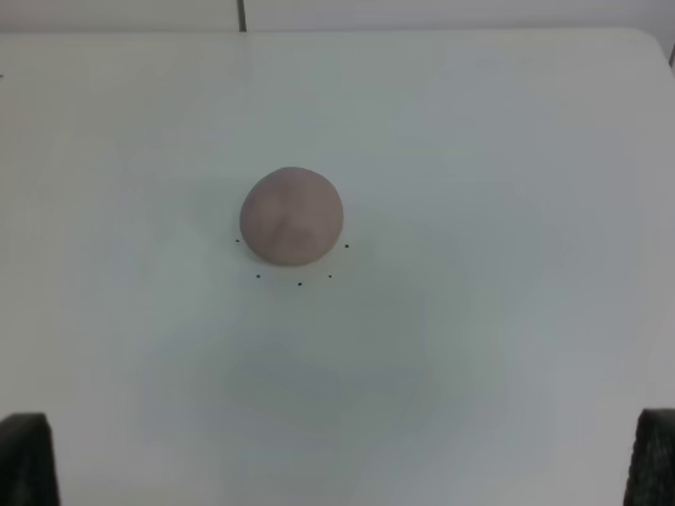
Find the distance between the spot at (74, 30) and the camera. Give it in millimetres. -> 726 mm
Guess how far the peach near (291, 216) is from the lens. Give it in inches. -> 18.5 in
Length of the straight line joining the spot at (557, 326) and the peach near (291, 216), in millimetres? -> 177 mm
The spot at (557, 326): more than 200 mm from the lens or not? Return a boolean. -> true
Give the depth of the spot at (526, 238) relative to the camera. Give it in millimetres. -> 526 mm
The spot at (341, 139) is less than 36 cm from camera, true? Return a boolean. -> false
